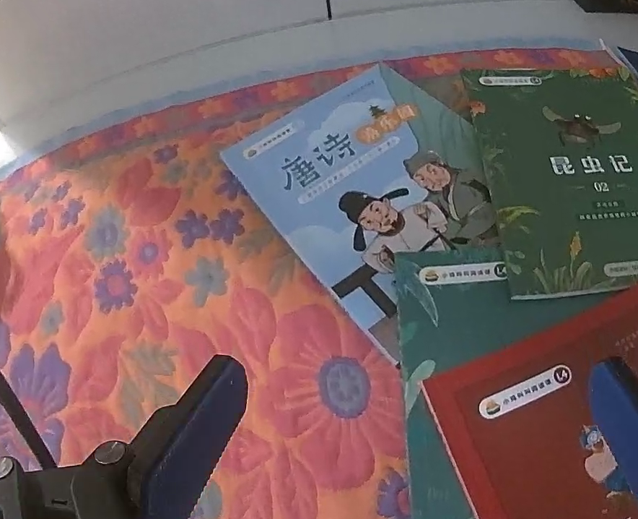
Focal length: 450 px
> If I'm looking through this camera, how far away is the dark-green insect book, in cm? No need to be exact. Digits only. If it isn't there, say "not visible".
27
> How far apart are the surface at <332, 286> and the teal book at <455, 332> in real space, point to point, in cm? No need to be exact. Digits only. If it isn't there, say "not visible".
8
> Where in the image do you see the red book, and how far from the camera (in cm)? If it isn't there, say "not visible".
<533, 476>, 19 centimetres
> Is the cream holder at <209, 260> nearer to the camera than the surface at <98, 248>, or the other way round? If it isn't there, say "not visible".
not visible
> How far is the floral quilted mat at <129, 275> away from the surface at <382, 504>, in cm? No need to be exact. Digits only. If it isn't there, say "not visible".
23
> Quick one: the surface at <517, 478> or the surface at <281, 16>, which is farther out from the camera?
surface at <281, 16>
